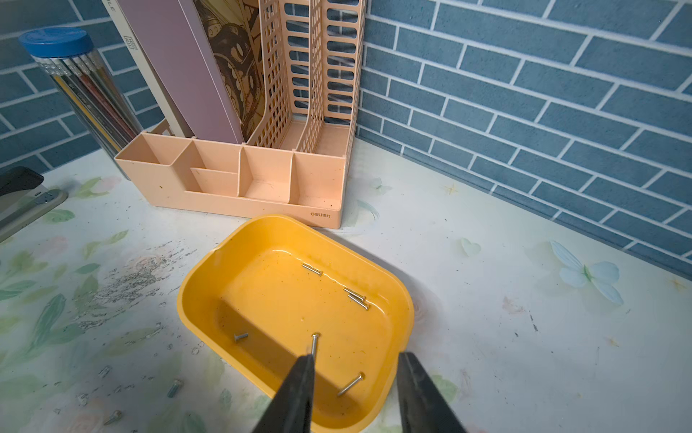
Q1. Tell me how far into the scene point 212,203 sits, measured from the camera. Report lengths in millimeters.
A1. 401 mm from the camera.

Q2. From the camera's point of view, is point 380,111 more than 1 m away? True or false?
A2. false

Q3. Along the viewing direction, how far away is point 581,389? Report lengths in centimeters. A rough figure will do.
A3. Depth: 31 cm.

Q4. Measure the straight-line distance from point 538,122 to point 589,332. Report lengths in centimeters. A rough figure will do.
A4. Somewhere around 32 cm.

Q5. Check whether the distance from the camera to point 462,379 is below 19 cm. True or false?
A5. false

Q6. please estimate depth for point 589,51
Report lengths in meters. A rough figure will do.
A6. The camera is 0.34 m from point 589,51.

